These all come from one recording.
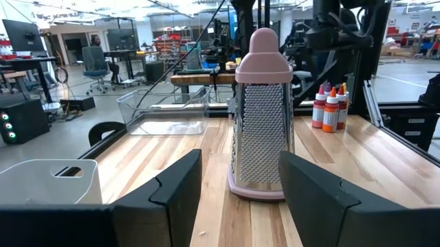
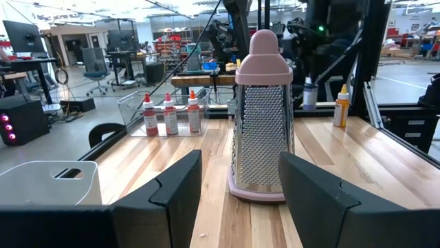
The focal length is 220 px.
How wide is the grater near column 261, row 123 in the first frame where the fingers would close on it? Approximately 84 millimeters.
